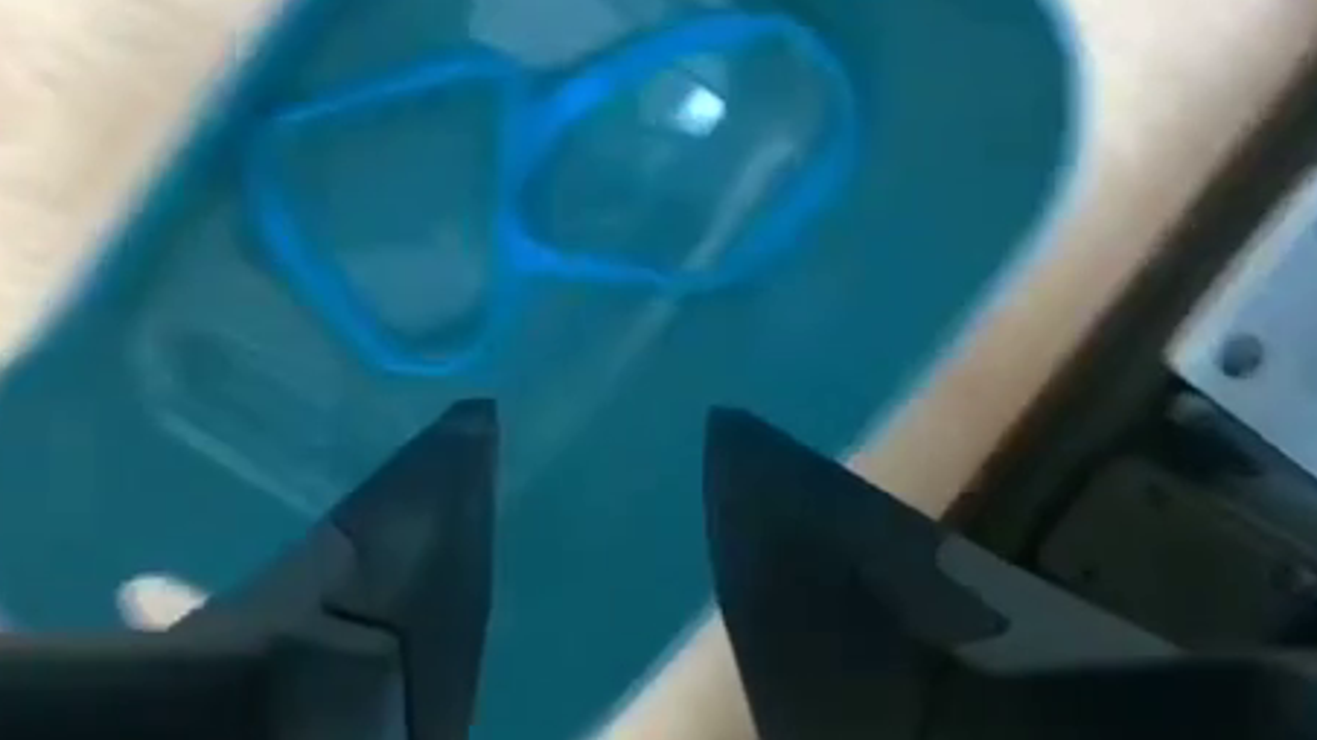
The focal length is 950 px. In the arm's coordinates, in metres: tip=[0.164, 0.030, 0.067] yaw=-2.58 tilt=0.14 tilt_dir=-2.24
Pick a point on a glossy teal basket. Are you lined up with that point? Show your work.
Glossy teal basket: at (622, 164)
Spot straight below the gripper: (524, 252)
Gap right in the picture ≈ 0.018 m
Gap up in the picture ≈ 0.016 m
Picture right, in the arm's axes = (cos(yaw), sin(yaw)) = (cos(-2.58), sin(-2.58)) = (-0.846, -0.533)
Picture up, in the arm's axes = (-sin(yaw), cos(yaw)) = (0.533, -0.846)
Move = gap right × picture right + gap up × picture up = 0.018 × (-0.846, -0.533) + 0.016 × (0.533, -0.846) = (-0.007, -0.023) m
Target = tip + move = (0.164, 0.030) + (-0.007, -0.023) = (0.157, 0.007) m
Distance to move = √((-0.007)² + (-0.023)²) = 0.024 m
Lined up (within 0.02 m)? 0.024 ≥ 0.02, so no
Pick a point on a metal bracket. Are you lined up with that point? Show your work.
Metal bracket: at (1309, 348)
Spot straight below the gripper: (524, 252)
Gap right in the picture ≈ 0.160 m
Gap up in the picture ≈ -0.022 m
Picture right, in the arm's axes = (cos(yaw), sin(yaw)) = (cos(-2.58), sin(-2.58)) = (-0.846, -0.533)
Picture up, in the arm's axes = (-sin(yaw), cos(yaw)) = (0.533, -0.846)
Move = gap right × picture right + gap up × picture up = 0.160 × (-0.846, -0.533) + (-0.022) × (0.533, -0.846) = (-0.147, -0.067) m
Target = tip + move = (0.164, 0.030) + (-0.147, -0.067) = (0.017, -0.037) m
Distance to move = √((-0.147)² + (-0.067)²) = 0.162 m
Lined up (within 0.02 m)? 0.162 ≥ 0.02, so no
